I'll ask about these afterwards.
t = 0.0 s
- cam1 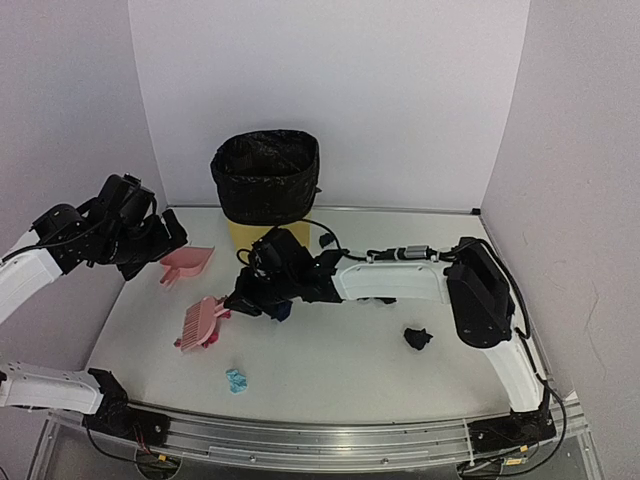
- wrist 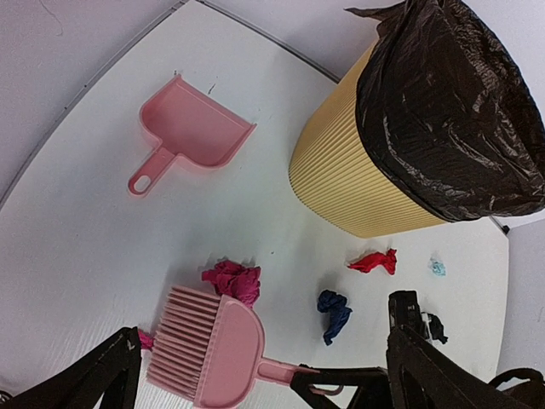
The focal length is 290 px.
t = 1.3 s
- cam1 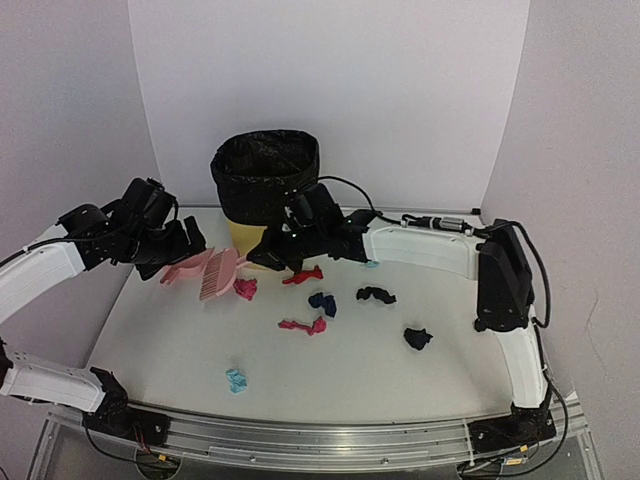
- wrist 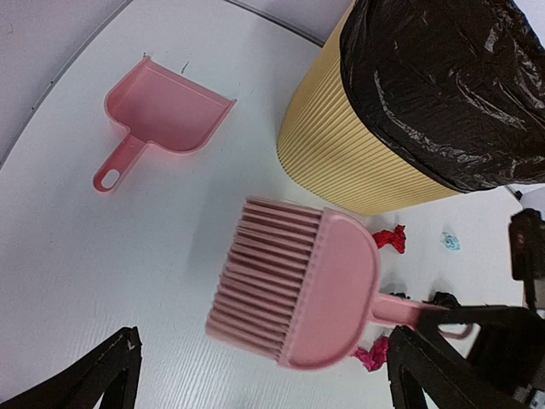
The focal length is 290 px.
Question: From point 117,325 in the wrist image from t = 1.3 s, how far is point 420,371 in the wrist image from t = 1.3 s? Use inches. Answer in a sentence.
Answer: It's about 11.5in.

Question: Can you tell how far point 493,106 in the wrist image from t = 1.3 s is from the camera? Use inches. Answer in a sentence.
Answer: It's about 5.3in away.

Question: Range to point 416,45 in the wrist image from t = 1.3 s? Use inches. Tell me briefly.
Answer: Somewhere near 5.8in.

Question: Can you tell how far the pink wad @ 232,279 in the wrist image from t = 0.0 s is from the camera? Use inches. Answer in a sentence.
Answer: The camera is 12.8in from the pink wad @ 232,279 in the wrist image from t = 0.0 s.

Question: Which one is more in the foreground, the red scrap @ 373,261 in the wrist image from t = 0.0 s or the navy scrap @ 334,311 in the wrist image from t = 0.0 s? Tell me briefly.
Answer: Should be the navy scrap.

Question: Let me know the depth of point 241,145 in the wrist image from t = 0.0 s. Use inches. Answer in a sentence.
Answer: It's roughly 15.4in from the lens.

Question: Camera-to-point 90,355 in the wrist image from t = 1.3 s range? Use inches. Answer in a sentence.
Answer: The camera is 2.7in from point 90,355 in the wrist image from t = 1.3 s.

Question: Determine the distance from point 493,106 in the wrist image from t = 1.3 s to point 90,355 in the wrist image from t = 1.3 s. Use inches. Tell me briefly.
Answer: Best guess: 9.2in.

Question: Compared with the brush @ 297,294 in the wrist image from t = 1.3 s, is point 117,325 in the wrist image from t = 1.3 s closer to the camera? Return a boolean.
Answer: false

